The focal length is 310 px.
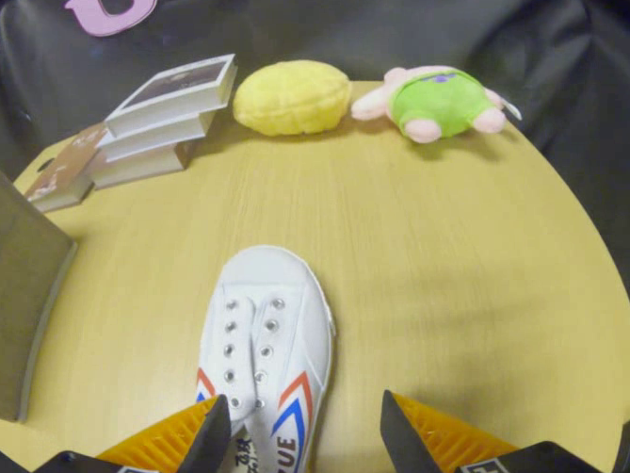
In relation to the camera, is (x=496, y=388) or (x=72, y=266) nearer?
(x=496, y=388)

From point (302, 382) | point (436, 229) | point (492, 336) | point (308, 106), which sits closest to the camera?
point (302, 382)

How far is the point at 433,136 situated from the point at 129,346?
41.1cm

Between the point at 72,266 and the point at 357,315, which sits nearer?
the point at 357,315

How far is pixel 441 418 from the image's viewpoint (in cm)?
10.2

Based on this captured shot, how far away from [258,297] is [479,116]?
13.96 inches

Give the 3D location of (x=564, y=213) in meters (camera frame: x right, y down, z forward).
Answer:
(0.299, -0.048, 0.283)

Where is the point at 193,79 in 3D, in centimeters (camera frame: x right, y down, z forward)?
(-17.8, -28.5, 39.1)

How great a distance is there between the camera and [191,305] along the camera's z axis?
9.84 inches

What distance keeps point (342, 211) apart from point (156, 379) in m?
0.245

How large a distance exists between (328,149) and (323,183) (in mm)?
74

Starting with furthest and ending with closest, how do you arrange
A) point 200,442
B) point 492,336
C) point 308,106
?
point 308,106 > point 492,336 > point 200,442

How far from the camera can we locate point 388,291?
0.241m

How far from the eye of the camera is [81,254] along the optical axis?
12.33 inches

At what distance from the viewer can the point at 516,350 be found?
19.4 cm

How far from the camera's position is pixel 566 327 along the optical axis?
0.198 metres

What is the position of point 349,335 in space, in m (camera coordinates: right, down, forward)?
(0.027, 0.085, 0.221)

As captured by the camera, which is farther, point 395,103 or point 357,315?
point 395,103

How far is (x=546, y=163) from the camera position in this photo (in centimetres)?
34.8

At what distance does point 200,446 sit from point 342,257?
0.206 metres

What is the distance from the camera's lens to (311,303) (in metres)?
0.193

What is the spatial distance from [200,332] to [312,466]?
15.3 centimetres

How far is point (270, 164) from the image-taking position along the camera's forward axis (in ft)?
1.200
